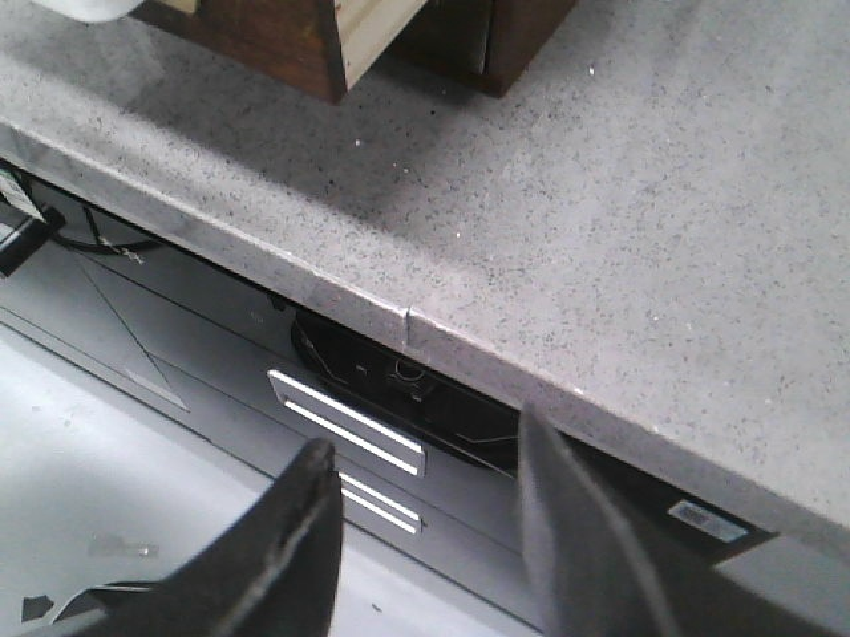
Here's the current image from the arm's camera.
To get the drawer at <316, 45> straight ahead of the gripper, up or down in its camera view? Format: JSON
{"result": "up"}
Does reaching the drawer at <316, 45> mean moving the hand left or right? Format: JSON
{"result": "left"}
Along the gripper's forward direction, how far do the fingertips have left to the drawer at <316, 45>? In inches, please. Format: JSON
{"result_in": 6.7}
